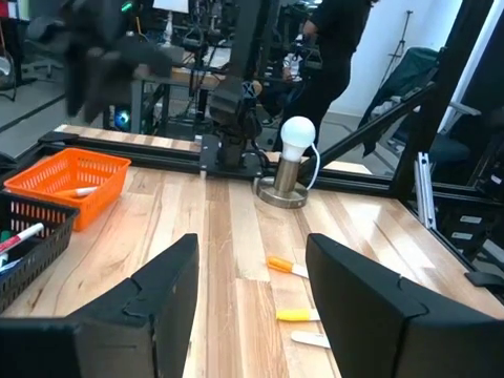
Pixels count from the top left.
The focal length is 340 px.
(1) Suppose a check flags an error unless the yellow marker located at column 289, row 315 sits right of the gripper from the camera's view. Would the check pass?
Solution: Yes.
(2) To extend this photo's scene beyond the gripper, continuing away from the white-capped marker located at column 314, row 339, should I add canvas on the right or left edge?
Solution: Left.
